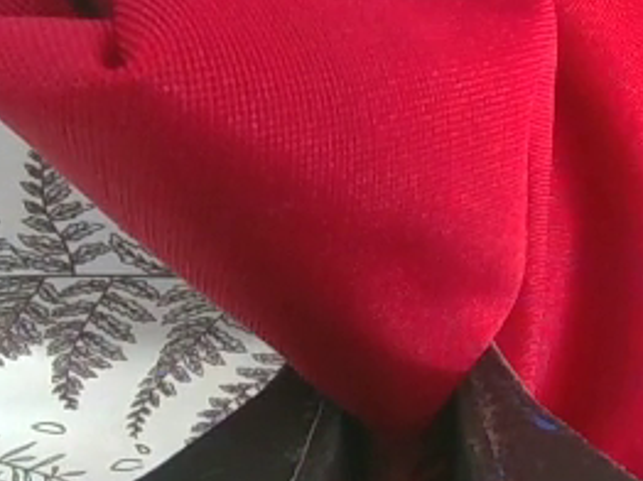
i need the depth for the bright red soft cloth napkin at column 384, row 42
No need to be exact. around 11 cm
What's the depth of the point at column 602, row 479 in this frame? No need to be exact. around 8 cm
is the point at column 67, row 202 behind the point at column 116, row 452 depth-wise no
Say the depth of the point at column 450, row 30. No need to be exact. around 11 cm
